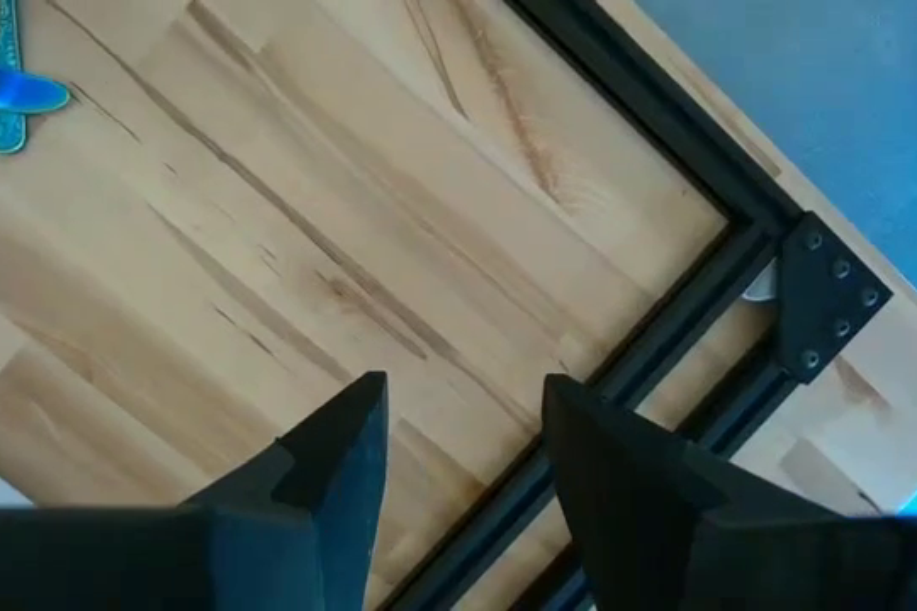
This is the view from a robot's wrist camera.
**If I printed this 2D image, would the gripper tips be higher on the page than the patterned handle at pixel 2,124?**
No.

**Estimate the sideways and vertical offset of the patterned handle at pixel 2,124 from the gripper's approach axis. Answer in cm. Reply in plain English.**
The alignment correction needed for the patterned handle at pixel 2,124 in gripper coordinates is 20.4 centimetres to the left and 4.4 centimetres up.

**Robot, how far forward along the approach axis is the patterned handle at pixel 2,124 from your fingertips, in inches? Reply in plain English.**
The approach depth from the fingertips to the patterned handle at pixel 2,124 is about 6.7 inches.

